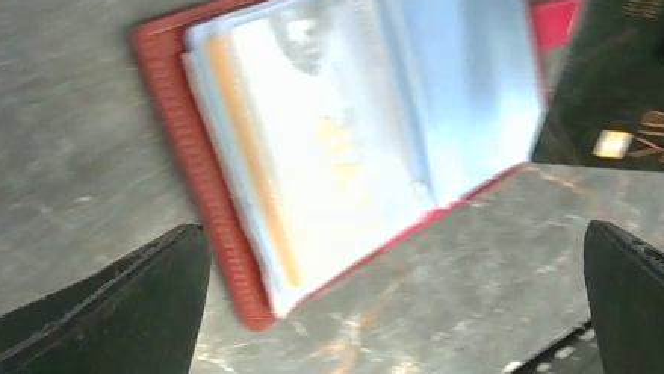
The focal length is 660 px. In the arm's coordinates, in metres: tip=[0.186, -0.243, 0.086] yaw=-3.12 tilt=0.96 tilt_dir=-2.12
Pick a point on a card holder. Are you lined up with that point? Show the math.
Card holder: pixel (356, 117)
Spot straight below the gripper: (258, 198)
Error right in the picture: about 0.038 m
Error up in the picture: about 0.024 m
Picture right, in the arm's axes = (cos(yaw), sin(yaw)) = (cos(-3.12), sin(-3.12)) = (-1.000, -0.022)
Picture up, in the arm's axes = (-sin(yaw), cos(yaw)) = (0.022, -1.000)
Move = error right * picture right + error up * picture up = 0.038 * (-1.000, -0.022) + 0.024 * (0.022, -1.000) = (-0.037, -0.025) m
Goal = tip + move = (0.186, -0.243) + (-0.037, -0.025) = (0.149, -0.268) m
Length of the move = sqrt((-0.037)^2 + (-0.025)^2) = 0.045 m
Lined up (within 0.02 m)? 0.045 >= 0.02, so no
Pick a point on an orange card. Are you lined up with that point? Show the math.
Orange card: pixel (245, 132)
Spot straight below the gripper: (258, 198)
Error right in the picture: about -0.004 m
Error up in the picture: about 0.021 m
Picture right, in the arm's axes = (cos(yaw), sin(yaw)) = (cos(-3.12), sin(-3.12)) = (-1.000, -0.022)
Picture up, in the arm's axes = (-sin(yaw), cos(yaw)) = (0.022, -1.000)
Move = error right * picture right + error up * picture up = -0.004 * (-1.000, -0.022) + 0.021 * (0.022, -1.000) = (0.004, -0.021) m
Goal = tip + move = (0.186, -0.243) + (0.004, -0.021) = (0.190, -0.264) m
Length of the move = sqrt(0.004^2 + (-0.021)^2) = 0.021 m
Lined up (within 0.02 m)? 0.021 >= 0.02, so no
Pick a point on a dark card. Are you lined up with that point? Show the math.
Dark card: pixel (636, 50)
Spot straight below the gripper: (258, 198)
Error right in the picture: about 0.089 m
Error up in the picture: about 0.045 m
Picture right, in the arm's axes = (cos(yaw), sin(yaw)) = (cos(-3.12), sin(-3.12)) = (-1.000, -0.022)
Picture up, in the arm's axes = (-sin(yaw), cos(yaw)) = (0.022, -1.000)
Move = error right * picture right + error up * picture up = 0.089 * (-1.000, -0.022) + 0.045 * (0.022, -1.000) = (-0.088, -0.047) m
Goal = tip + move = (0.186, -0.243) + (-0.088, -0.047) = (0.098, -0.290) m
Length of the move = sqrt((-0.088)^2 + (-0.047)^2) = 0.100 m
Lined up (within 0.02 m)? 0.100 >= 0.02, so no
